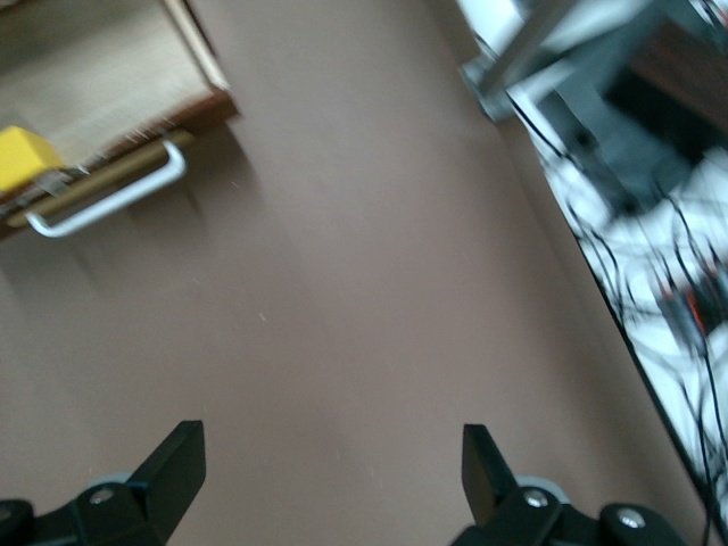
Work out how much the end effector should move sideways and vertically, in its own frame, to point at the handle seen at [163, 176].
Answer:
20.3 centimetres to the left and 12.8 centimetres up
